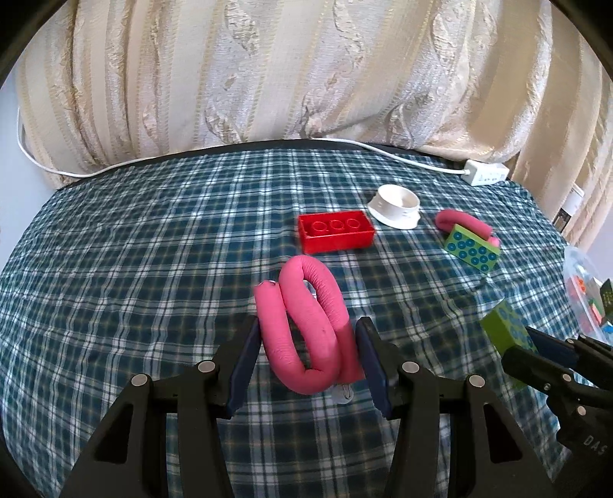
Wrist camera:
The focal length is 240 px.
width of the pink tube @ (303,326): 4.6 centimetres
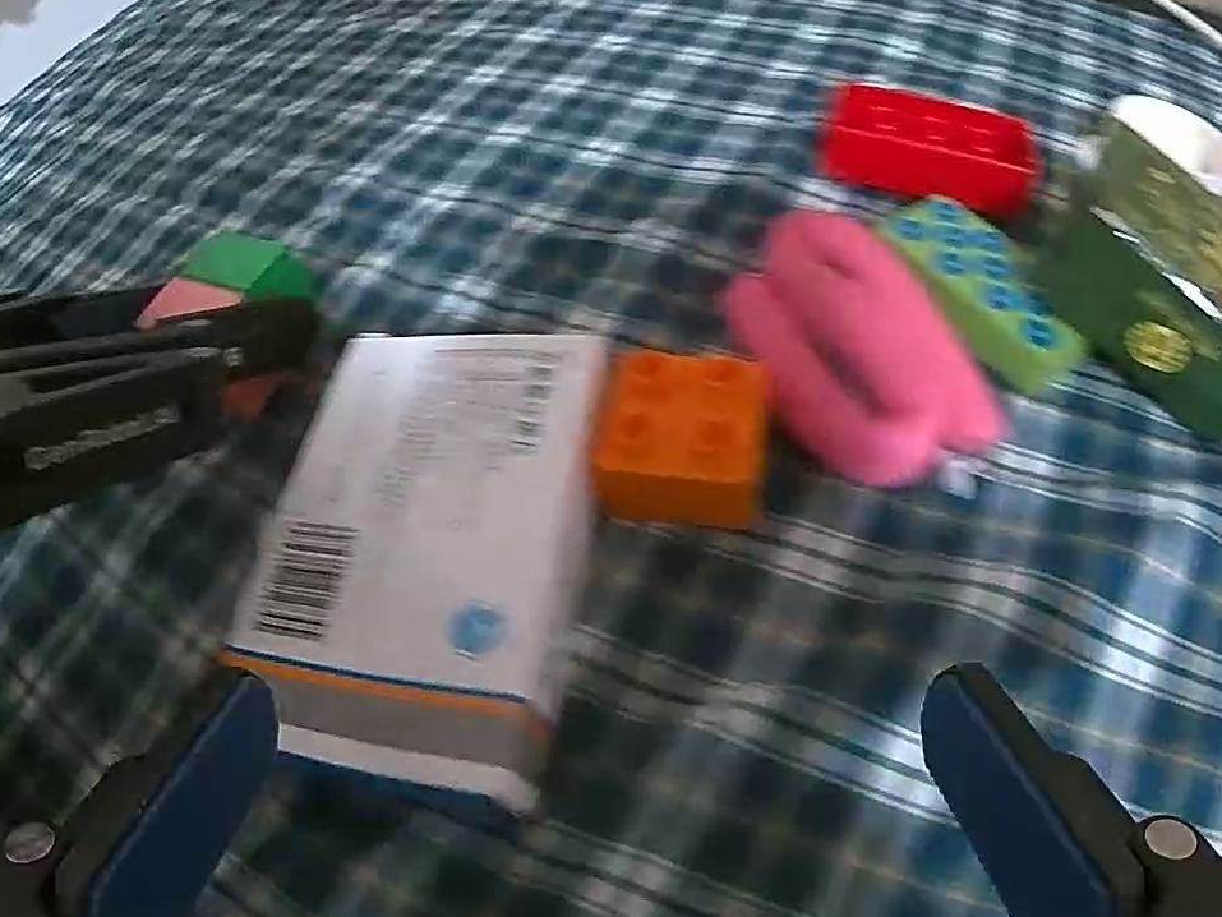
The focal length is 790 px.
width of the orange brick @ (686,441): 3.6 centimetres
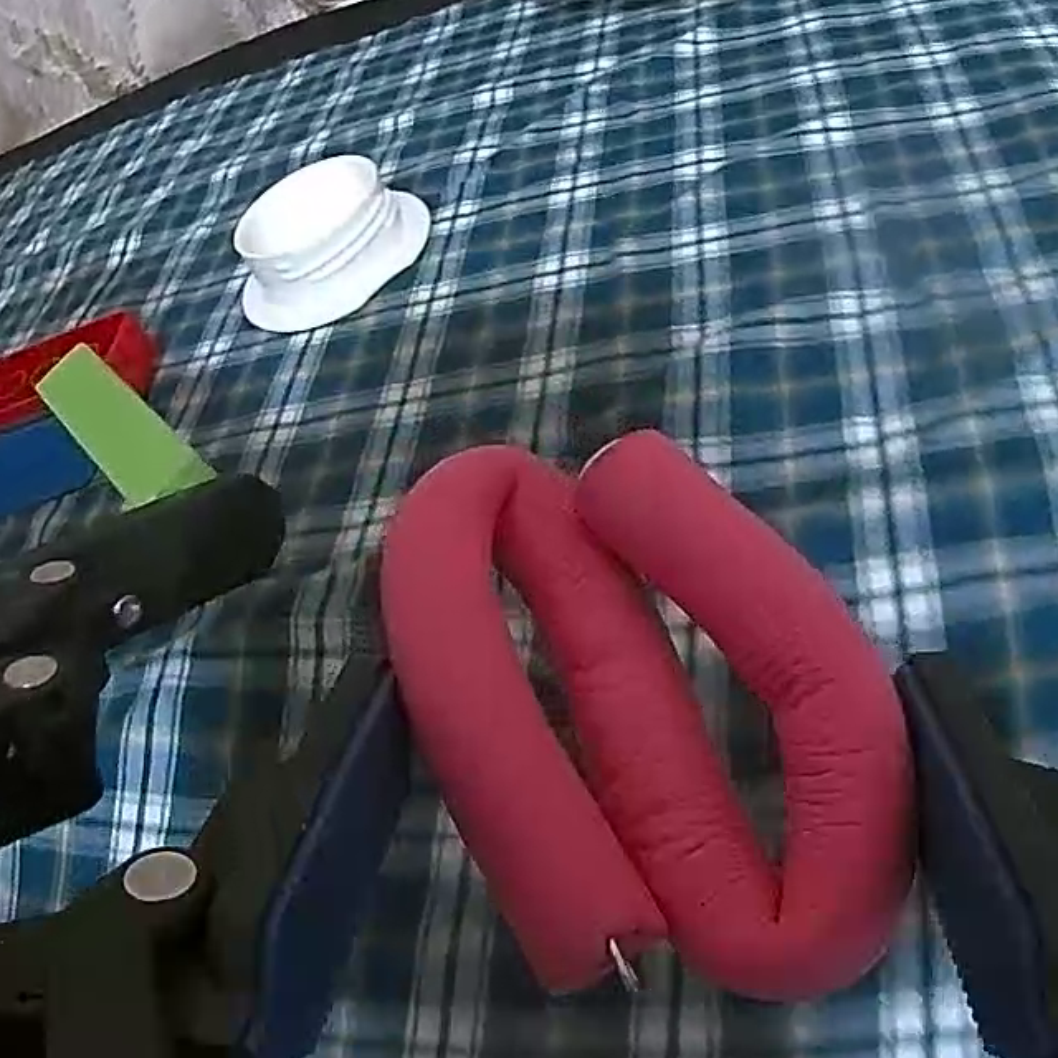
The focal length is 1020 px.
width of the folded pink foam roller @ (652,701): 5.1 centimetres
